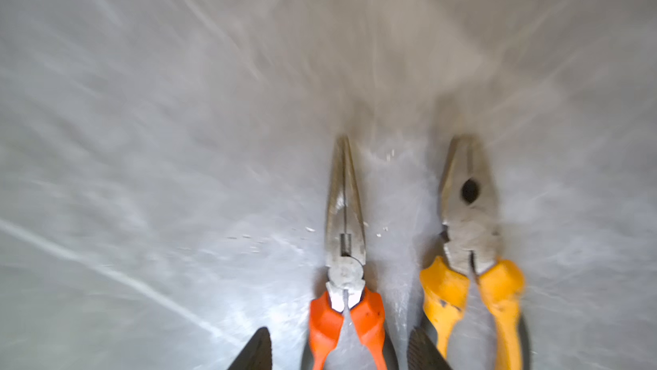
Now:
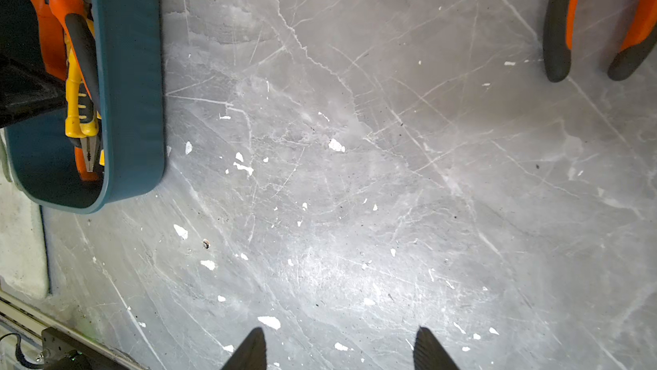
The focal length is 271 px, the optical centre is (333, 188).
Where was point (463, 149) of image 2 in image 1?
out of view
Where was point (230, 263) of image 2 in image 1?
out of view
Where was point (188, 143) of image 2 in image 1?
out of view
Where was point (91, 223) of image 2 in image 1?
out of view
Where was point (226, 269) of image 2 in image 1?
out of view
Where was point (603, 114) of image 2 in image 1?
out of view
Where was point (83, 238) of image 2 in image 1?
out of view
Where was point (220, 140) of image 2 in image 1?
out of view
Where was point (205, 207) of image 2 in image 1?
out of view
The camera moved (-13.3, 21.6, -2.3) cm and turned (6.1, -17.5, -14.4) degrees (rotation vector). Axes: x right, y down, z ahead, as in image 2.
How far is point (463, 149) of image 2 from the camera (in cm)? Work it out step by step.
In image 1: out of view, so can't triangulate
Depth by eye ~ 19.6 cm
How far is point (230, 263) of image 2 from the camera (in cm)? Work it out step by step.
In image 1: out of view, so can't triangulate
Depth by eye ~ 28.6 cm
